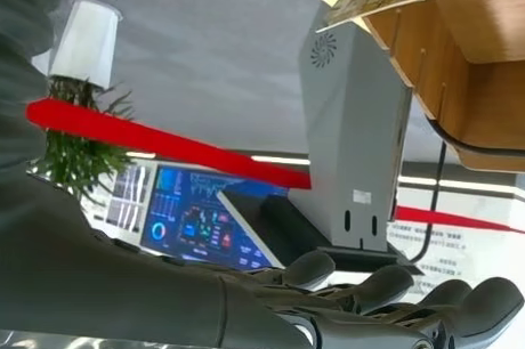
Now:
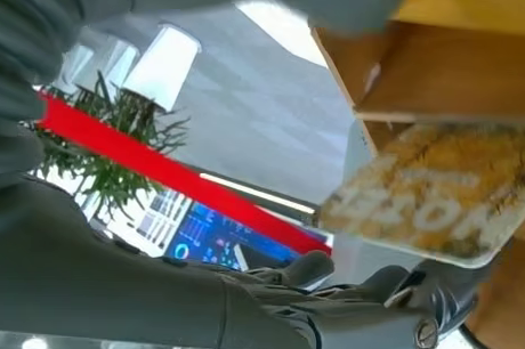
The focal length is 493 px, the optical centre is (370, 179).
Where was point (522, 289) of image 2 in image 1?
[487, 101]
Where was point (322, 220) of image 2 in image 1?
[331, 22]
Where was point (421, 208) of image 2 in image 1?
out of view
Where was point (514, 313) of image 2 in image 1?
[485, 121]
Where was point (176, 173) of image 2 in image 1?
[141, 135]
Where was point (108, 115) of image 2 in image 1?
hidden
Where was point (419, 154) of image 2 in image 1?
out of view
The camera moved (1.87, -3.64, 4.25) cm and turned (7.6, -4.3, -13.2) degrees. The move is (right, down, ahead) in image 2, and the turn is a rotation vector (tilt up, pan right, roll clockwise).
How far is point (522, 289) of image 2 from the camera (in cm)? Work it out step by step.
Match in image 1: (487, 101)
Lens distortion: small
With the camera's turn undone = (487, 101) rotated by (-7.6, 4.3, 13.2) degrees = (533, 199)
Parallax in y = 199 - 289 = -90 px
Pixels from centre = 199 - 179 = 20 px
Depth = (focal length · move down - pixels from centre · move ahead) / parallax = (493 · (-3.64) - 20 · 4.25) / (-90) = (-1794.52 - 85) / (-90) = -1879.52 / (-90) = 20.9 cm
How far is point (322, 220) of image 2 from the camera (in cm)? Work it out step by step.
Match in image 1: (331, 22)
Lens distortion: small
With the camera's turn undone = (331, 22) rotated by (-7.6, 4.3, 13.2) degrees = (397, 91)
Parallax in y = 91 - 220 = -129 px
Pixels from centre = 91 - 179 = -88 px
Depth = (focal length · move down - pixels from centre · move ahead) / parallax = (493 · (-3.64) - (-88) · 4.25) / (-129) = (-1794.52 - (-374)) / (-129) = -1420.52 / (-129) = 11.0 cm
